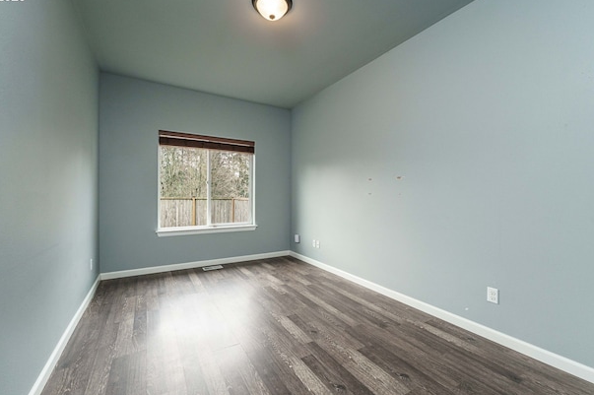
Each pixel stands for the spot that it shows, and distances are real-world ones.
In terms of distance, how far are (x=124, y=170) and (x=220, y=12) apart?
246 centimetres

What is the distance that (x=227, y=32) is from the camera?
259 centimetres

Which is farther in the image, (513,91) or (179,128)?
(179,128)

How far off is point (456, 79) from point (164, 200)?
3.91 m

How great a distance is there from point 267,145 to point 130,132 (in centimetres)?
207

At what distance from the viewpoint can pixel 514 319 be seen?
1951 millimetres

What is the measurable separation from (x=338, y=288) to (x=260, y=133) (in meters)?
2.87

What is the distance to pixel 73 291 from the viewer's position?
7.25 ft

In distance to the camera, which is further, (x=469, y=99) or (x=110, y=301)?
(x=110, y=301)

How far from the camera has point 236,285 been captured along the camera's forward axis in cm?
325

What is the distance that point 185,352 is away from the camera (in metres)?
1.89

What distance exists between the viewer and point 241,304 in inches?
106

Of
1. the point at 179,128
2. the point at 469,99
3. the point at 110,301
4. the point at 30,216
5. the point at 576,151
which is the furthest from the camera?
the point at 179,128

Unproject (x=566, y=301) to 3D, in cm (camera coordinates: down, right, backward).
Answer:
(69, 178, -173)

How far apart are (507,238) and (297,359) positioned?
1812 millimetres

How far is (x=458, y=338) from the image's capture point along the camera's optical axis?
2093mm

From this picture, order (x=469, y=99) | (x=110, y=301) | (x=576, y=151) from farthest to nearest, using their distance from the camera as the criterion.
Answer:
(x=110, y=301) → (x=469, y=99) → (x=576, y=151)

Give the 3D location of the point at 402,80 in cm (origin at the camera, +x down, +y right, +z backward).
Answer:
(-125, 113, -279)

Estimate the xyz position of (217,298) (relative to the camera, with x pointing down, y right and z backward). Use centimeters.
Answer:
(111, -87, -283)

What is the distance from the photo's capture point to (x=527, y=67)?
191 cm

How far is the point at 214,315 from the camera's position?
8.07ft

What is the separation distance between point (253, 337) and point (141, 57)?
3.28 metres

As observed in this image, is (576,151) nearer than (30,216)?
No
